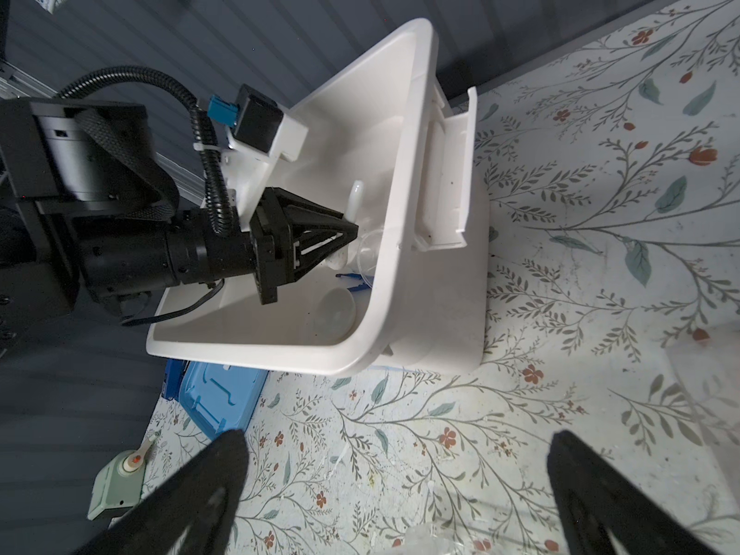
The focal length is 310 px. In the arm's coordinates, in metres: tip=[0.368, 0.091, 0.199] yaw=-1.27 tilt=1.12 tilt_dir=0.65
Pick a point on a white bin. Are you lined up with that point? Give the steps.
White bin: at (388, 137)
Going straight down, the gripper lands at: (543, 460)
Error right in the image ~ -0.055 m
Error up in the image ~ 0.252 m
Image right, in the arm's axes = (cos(yaw), sin(yaw)) = (cos(-1.27), sin(-1.27)) = (0.296, -0.955)
Image up, in the arm's axes = (-sin(yaw), cos(yaw)) = (0.955, 0.296)
Move = error right * image right + error up * image up = -0.055 * (0.296, -0.955) + 0.252 * (0.955, 0.296) = (0.224, 0.127) m
Target = tip + move = (0.368, 0.091) + (0.224, 0.127) = (0.592, 0.218) m
Length of the move = sqrt(0.224**2 + 0.127**2) = 0.257 m
Lined up (within 0.02 m)? 0.257 >= 0.02, so no
